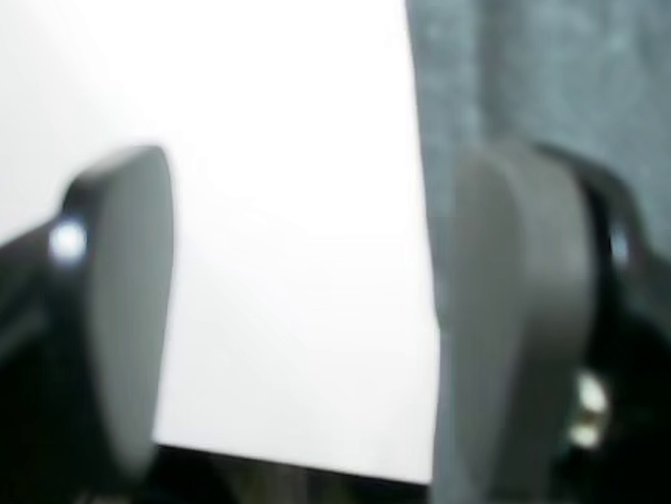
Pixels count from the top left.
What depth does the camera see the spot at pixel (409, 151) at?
About 21cm from the camera.

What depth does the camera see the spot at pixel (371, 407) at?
About 23cm from the camera.

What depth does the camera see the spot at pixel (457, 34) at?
About 21cm from the camera.

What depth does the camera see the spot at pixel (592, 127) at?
About 19cm from the camera.

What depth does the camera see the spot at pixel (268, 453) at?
About 25cm from the camera.

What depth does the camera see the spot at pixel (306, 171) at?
About 23cm from the camera.

